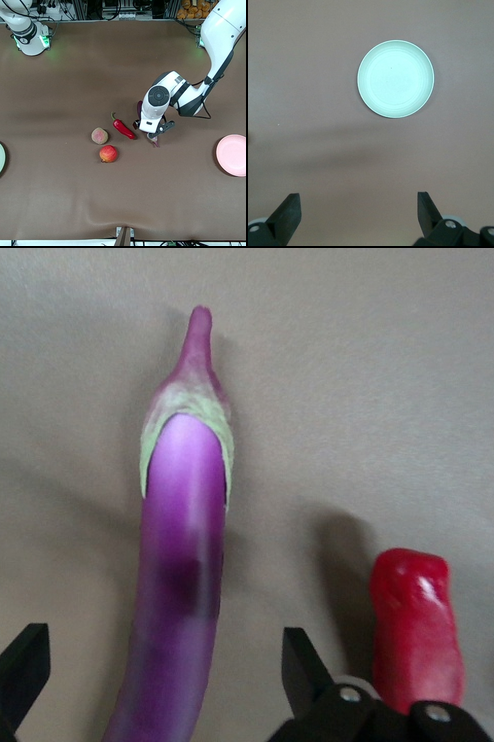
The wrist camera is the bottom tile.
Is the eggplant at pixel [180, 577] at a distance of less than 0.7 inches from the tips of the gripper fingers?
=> No.
